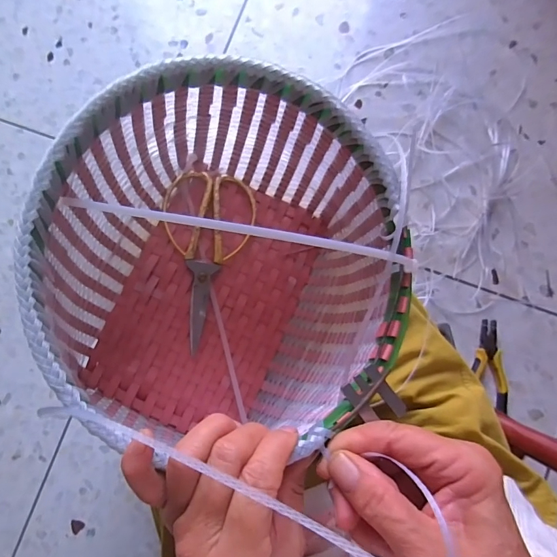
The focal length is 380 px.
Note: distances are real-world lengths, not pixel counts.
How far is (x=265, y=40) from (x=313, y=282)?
0.743m

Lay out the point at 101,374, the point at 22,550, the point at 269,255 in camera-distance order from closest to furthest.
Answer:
the point at 101,374
the point at 269,255
the point at 22,550

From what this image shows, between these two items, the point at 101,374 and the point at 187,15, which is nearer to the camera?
the point at 101,374

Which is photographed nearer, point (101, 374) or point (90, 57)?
point (101, 374)

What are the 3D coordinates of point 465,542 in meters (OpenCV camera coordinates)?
(0.083, 0.121, 0.177)

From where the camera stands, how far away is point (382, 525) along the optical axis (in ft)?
0.596

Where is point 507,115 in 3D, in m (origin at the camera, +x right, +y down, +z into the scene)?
(0.466, -0.335, 0.894)

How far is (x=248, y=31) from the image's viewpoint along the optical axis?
0.901m

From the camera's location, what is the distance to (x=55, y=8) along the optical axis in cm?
88.1

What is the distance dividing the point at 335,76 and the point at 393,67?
4.72 inches

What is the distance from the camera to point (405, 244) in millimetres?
252

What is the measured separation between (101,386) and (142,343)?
0.056m

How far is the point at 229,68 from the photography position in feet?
0.790

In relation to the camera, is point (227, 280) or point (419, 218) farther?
point (419, 218)

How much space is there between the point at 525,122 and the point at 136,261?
894 millimetres

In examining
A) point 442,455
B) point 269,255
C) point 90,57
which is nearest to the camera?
point 442,455

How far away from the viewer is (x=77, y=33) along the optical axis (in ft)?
2.864

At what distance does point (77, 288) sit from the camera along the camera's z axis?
303 millimetres

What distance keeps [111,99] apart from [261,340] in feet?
0.806

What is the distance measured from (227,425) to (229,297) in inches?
7.85

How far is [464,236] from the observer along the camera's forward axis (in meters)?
0.838

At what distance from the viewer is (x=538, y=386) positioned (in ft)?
2.637

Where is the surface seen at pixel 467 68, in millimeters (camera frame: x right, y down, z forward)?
(391, -443, 912)
